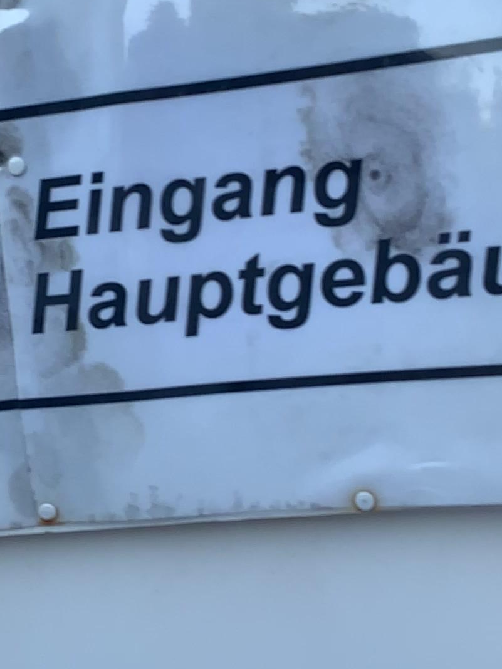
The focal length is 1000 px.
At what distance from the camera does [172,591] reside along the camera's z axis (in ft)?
1.92

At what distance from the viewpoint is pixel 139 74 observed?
519 millimetres

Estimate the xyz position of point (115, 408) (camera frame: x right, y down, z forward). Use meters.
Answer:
(-0.07, 0.04, 0.54)

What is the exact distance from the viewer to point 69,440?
543mm

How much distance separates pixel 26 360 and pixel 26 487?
7cm

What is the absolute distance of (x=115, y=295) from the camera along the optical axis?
21.0 inches

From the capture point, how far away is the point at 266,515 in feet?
1.80

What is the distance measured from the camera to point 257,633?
576mm

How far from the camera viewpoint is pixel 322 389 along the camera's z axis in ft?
1.74

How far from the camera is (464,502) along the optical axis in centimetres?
53

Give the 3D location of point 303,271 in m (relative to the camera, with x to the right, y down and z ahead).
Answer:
(0.03, -0.03, 0.52)

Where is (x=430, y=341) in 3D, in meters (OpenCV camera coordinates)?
(0.09, 0.00, 0.51)

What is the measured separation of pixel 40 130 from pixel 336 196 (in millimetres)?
165

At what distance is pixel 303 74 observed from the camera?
51cm
